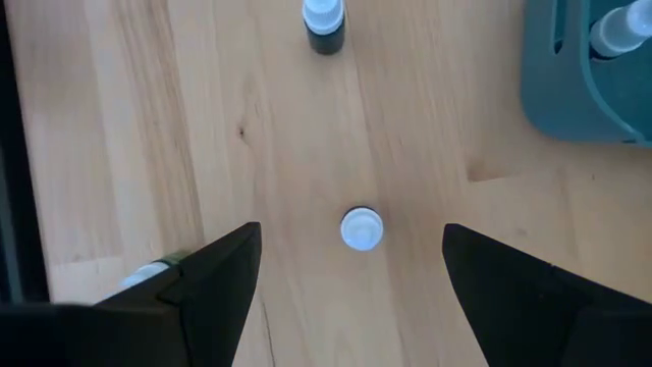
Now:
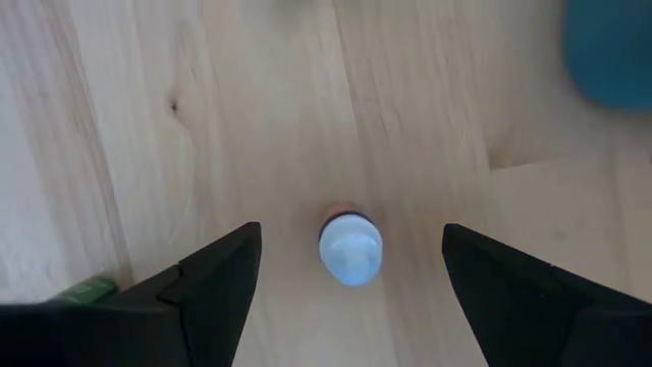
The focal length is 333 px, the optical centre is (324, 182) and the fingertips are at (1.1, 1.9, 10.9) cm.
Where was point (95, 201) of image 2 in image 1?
[184, 196]
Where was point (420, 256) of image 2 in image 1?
[414, 242]
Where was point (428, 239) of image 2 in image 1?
[421, 228]
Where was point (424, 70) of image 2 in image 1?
[420, 110]
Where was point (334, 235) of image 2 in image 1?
[351, 223]
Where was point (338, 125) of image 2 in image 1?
[357, 148]
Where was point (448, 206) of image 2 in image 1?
[437, 206]
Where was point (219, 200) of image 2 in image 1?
[270, 197]
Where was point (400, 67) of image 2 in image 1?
[403, 108]
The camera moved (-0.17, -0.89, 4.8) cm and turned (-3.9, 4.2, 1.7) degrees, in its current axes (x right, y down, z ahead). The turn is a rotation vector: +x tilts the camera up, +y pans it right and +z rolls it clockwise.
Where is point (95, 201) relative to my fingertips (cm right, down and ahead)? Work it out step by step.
Same point in image 1: (184, 196)
Lens distortion: small
Without the rotation = (184, 196) rotated by (3.9, -4.2, -1.7) degrees = (155, 178)
Shift in x = 155 - 95 = 60 px
Pixels from centre = 155 - 324 = -169 px
Depth = (focal length × move right - pixels from centre × move ahead) / shift = (333 × (-0.17) - (-169) × 4.8) / 60 = (-56.61 - (-811.2)) / 60 = 754.59 / 60 = 12.6 cm
Right of the camera = (x - centre x) × depth / focal length = (95 - 324) × 12.6 / 333 = -8.7 cm
Down from the camera = (y - centre y) × depth / focal length = (201 - 182) × 12.6 / 333 = 0.7 cm
Offset = (right, down, depth) - fingertips = (-8.7, 0.7, 12.6) - (1.1, 1.9, 10.9) = (-9.8, -1.2, 1.7) cm
If I closed now, would that point be between the fingertips? no
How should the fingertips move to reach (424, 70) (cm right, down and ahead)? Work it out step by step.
Same point in image 1: (420, 110)
Lens distortion: small
Without the rotation = (420, 110) rotated by (3.9, -4.2, -1.7) degrees = (393, 85)
Shift in x = 393 - 424 = -31 px
Pixels from centre = 393 - 324 = 69 px
Depth = (focal length × move right - pixels from centre × move ahead) / shift = (333 × (-0.17) - 69 × 4.8) / (-31) = (-56.61 - 331.2) / (-31) = -387.81 / (-31) = 12.5 cm
Right of the camera = (x - centre x) × depth / focal length = (424 - 324) × 12.5 / 333 = 3.8 cm
Down from the camera = (y - centre y) × depth / focal length = (70 - 182) × 12.5 / 333 = -4.2 cm
Offset = (right, down, depth) - fingertips = (3.8, -4.2, 12.5) - (1.1, 1.9, 10.9) = (2.7, -6.1, 1.6) cm
If I closed now, would that point be between the fingertips? no
